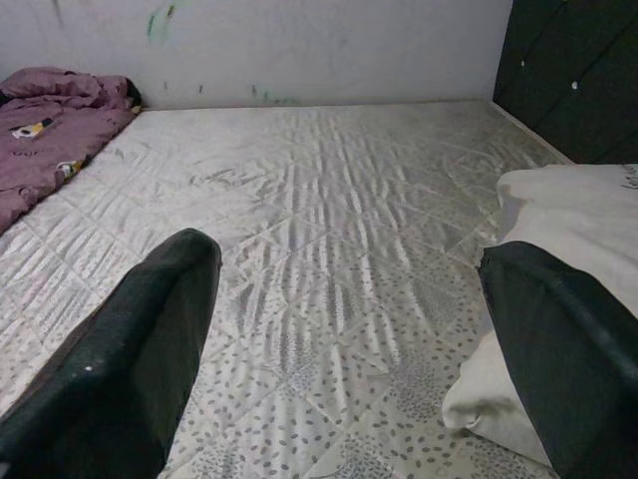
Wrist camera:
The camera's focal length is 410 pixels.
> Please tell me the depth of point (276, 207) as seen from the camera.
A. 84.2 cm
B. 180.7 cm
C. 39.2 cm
A
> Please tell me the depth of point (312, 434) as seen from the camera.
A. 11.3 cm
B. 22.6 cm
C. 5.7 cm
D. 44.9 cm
D
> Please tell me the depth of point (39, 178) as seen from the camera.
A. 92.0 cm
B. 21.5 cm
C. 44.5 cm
A
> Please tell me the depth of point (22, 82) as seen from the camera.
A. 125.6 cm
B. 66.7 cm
A
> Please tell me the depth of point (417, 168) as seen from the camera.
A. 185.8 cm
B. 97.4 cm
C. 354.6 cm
B
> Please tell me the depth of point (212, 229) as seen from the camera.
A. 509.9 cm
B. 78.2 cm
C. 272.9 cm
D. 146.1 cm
B
